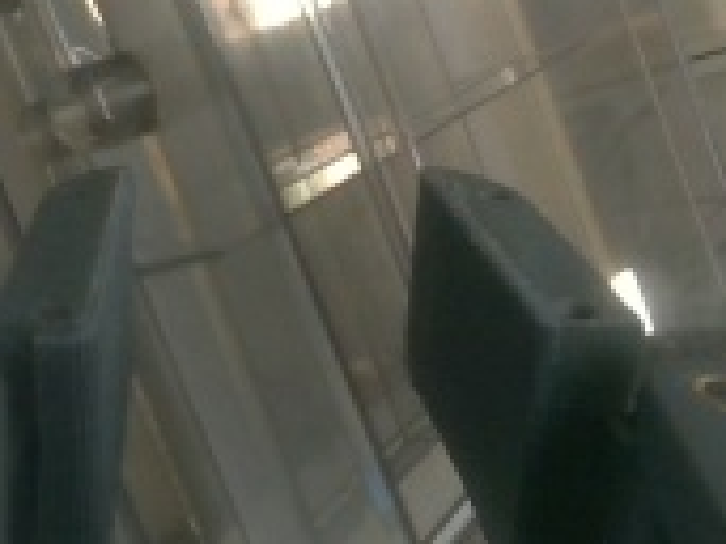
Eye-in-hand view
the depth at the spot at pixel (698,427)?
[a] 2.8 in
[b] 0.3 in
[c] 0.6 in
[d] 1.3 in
a
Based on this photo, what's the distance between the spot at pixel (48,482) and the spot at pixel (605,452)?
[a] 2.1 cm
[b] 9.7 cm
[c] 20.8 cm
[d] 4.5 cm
d
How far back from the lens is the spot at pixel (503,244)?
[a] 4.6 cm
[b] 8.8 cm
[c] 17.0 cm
b
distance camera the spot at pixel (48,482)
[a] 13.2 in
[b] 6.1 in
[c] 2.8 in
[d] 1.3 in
c
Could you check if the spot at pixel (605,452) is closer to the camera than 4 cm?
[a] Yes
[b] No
b
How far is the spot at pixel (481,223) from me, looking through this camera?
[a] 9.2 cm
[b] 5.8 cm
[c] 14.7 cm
a
